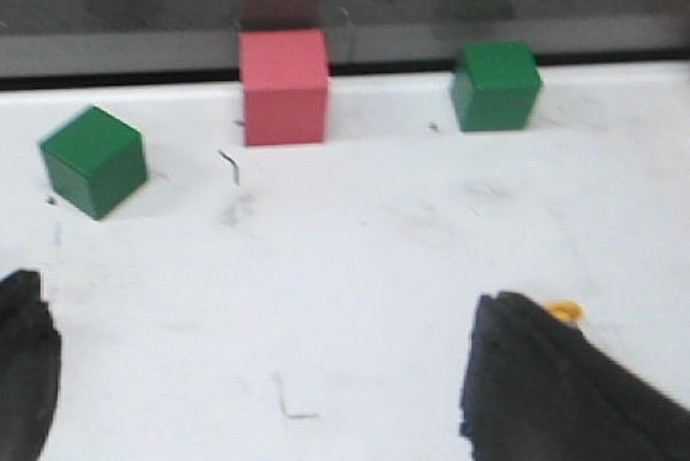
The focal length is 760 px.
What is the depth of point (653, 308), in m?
0.471
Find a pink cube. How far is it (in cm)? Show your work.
Position in the image: (283, 64)
Endpoints: (283, 32), (287, 143)
Span in pixels = √((287 − 283)² + (143 − 32)²) = 111 px
Physical span ≈ 7.9 cm
Depth = focal length × physical span ÷ span in pixels = 760 × 7.9 ÷ 111 = 54.1 cm
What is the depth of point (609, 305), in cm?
47.1
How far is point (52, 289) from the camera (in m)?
0.476
